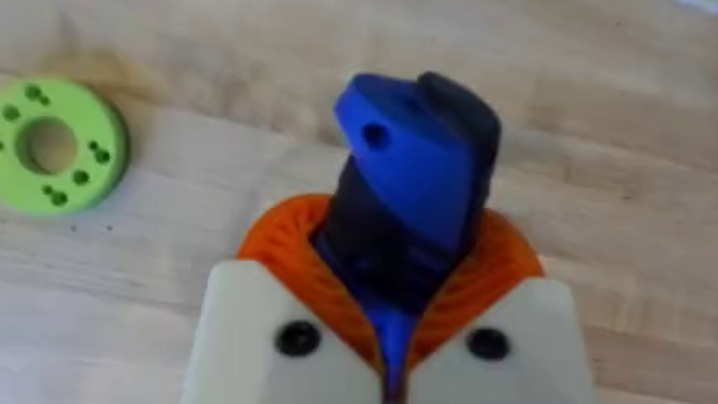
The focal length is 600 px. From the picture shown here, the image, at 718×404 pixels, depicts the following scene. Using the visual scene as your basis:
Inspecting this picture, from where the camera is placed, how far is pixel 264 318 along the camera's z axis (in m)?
0.142

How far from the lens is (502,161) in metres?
0.449

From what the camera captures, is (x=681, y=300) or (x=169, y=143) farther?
(x=681, y=300)

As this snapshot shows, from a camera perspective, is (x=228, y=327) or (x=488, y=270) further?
(x=488, y=270)

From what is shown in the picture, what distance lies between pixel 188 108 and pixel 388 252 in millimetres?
294

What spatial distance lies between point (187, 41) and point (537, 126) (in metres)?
0.263

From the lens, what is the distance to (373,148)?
6.47 inches

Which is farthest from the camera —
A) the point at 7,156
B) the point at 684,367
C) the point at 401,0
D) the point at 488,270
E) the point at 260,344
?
the point at 684,367

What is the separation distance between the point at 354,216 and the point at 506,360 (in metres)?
0.058

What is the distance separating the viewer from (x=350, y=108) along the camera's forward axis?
166 millimetres

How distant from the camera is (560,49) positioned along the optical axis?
45.1 cm

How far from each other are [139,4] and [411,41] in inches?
7.52

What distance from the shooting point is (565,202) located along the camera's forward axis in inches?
17.96

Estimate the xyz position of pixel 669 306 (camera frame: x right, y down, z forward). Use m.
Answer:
(0.248, 0.084, 0.470)

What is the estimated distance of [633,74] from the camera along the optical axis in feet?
1.506

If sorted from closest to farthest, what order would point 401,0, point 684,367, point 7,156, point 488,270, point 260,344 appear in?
1. point 260,344
2. point 488,270
3. point 7,156
4. point 401,0
5. point 684,367

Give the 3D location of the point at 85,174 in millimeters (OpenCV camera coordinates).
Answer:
(-182, -19, 405)

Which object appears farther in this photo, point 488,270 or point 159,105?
point 159,105

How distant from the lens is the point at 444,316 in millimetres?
149

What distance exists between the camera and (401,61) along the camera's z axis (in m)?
0.437

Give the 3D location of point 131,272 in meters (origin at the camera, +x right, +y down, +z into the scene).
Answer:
(-0.157, 0.049, 0.419)

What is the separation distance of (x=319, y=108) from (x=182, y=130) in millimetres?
97

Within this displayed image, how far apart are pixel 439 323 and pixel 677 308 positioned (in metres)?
0.404
